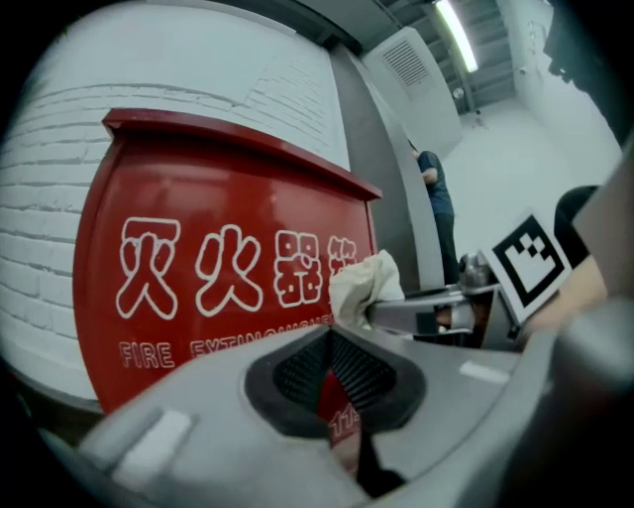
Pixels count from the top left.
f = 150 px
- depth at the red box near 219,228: 99 mm
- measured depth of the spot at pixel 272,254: 123 mm
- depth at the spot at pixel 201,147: 94 mm
